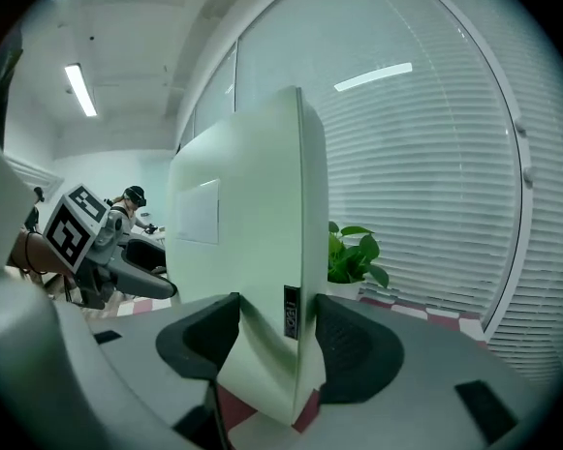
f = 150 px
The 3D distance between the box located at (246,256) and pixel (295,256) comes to 35 millimetres.
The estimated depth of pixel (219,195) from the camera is 108 millimetres.
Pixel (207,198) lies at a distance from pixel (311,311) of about 117 millimetres.
